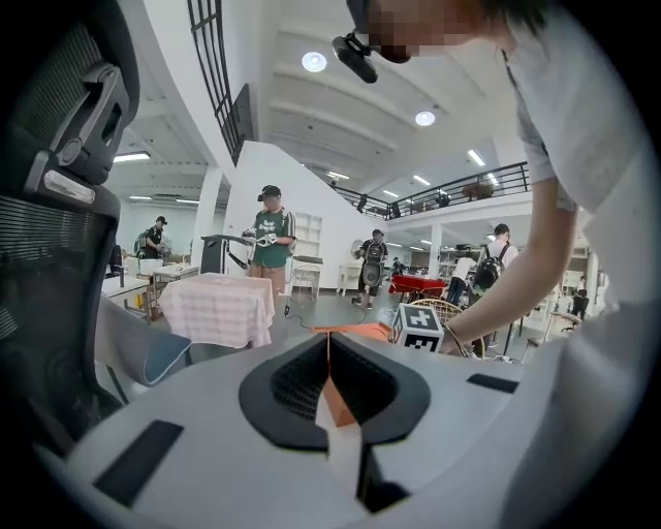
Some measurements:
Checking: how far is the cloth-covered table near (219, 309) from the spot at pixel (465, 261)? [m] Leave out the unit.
4.03
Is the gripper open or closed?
Closed or nearly closed
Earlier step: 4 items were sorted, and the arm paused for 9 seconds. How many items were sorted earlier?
Earlier, 4 items were sorted.
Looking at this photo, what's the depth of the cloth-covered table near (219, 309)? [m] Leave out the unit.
0.79
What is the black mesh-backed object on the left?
Chair
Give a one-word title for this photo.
Workshop
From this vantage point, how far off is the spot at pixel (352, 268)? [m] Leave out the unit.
3.69
